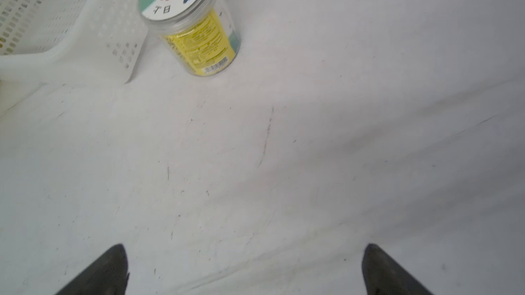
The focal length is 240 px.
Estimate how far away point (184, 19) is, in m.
0.212
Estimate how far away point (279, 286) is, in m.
0.186
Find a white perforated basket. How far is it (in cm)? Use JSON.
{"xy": [35, 16], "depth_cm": 45.6}
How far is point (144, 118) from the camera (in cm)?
28.7
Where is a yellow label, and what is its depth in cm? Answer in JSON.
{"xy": [202, 47], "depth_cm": 24.3}
